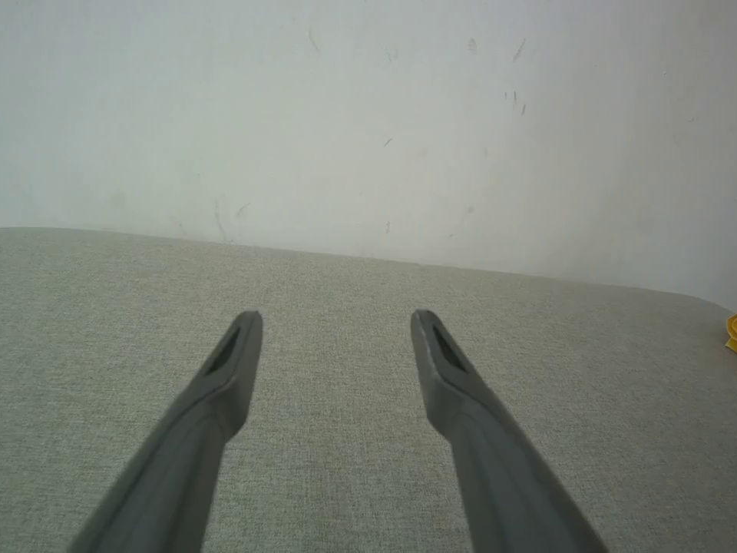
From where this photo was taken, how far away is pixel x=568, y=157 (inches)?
Estimated at 23.0 in.

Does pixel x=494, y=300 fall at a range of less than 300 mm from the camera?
no

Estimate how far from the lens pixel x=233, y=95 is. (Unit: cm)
Close to 49.0 cm.

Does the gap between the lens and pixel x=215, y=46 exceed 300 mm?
yes

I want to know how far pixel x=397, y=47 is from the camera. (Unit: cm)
48.2 cm, roughly.

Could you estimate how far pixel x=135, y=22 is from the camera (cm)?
Looks like 43.3 cm.

